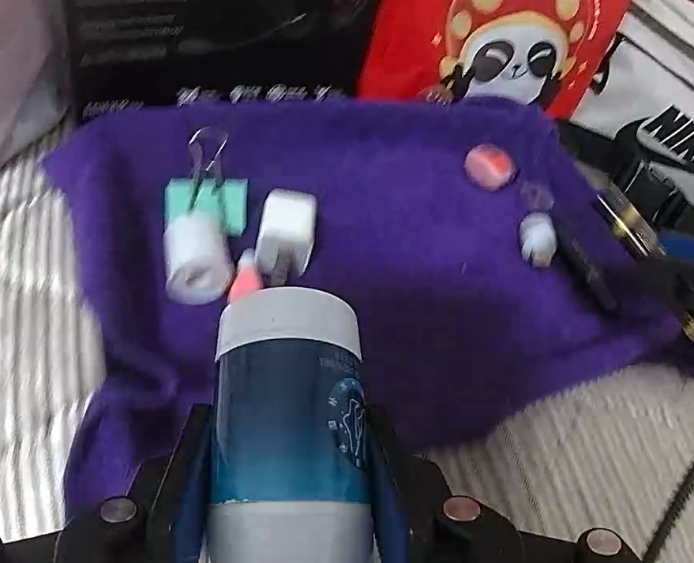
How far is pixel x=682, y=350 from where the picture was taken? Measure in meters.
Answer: Depth: 0.27 m.
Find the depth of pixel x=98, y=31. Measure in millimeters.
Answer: Its depth is about 236 mm.
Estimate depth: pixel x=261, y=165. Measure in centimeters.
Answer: About 29 cm from the camera.
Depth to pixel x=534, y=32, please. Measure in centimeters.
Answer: I'd estimate 33 cm.
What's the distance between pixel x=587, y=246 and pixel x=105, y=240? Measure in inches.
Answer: roughly 12 in
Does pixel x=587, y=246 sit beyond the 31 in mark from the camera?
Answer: no
